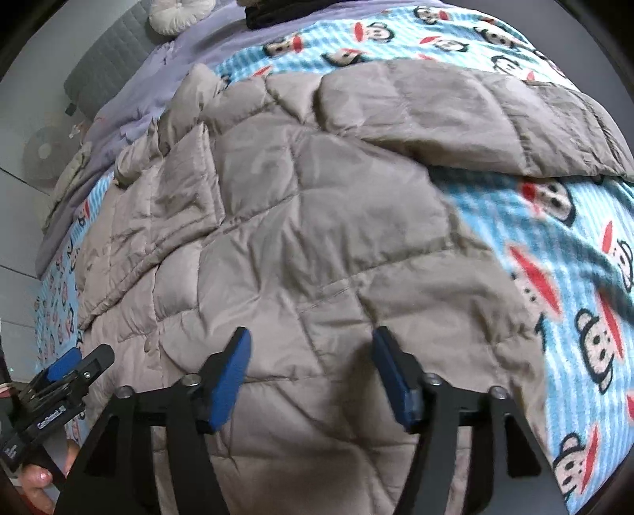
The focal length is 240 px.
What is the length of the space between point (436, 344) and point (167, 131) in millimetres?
385

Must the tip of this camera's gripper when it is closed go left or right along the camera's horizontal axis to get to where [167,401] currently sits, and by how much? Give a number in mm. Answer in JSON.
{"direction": "left", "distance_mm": 50}

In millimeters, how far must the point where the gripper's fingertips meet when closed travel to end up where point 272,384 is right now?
43

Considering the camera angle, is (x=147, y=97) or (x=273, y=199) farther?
(x=147, y=97)

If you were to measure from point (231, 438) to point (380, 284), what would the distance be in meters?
0.15

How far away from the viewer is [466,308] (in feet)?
0.40

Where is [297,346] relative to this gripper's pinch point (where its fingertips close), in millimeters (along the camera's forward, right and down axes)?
(10, -9, 8)

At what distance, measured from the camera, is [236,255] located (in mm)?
174

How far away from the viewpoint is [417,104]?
0.17m

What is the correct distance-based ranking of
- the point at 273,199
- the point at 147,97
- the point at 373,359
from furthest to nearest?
1. the point at 147,97
2. the point at 273,199
3. the point at 373,359

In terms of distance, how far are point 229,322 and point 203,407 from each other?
0.320 ft

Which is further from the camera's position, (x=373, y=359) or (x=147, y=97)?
(x=147, y=97)

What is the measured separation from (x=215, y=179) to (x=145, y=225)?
0.11 meters

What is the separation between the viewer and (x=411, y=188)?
0.14 m

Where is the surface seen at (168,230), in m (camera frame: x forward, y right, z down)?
(0.222, -0.149, -0.042)

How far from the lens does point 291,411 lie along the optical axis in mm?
129

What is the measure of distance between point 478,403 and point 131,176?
452 millimetres

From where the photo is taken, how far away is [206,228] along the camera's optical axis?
20.8cm

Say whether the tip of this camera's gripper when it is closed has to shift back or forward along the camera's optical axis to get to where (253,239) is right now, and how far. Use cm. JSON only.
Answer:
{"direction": "forward", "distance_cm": 4.1}

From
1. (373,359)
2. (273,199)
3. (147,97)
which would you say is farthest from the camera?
(147,97)

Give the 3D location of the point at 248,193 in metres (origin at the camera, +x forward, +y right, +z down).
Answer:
(0.186, -0.051, -0.062)

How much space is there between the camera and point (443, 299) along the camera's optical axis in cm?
12.6

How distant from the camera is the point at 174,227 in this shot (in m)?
0.22

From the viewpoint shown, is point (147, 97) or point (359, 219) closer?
point (359, 219)

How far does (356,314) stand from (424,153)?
0.420 ft

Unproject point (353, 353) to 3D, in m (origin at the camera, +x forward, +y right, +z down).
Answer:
(0.131, 0.024, 0.047)

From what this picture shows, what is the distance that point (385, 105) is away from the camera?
16.6 cm
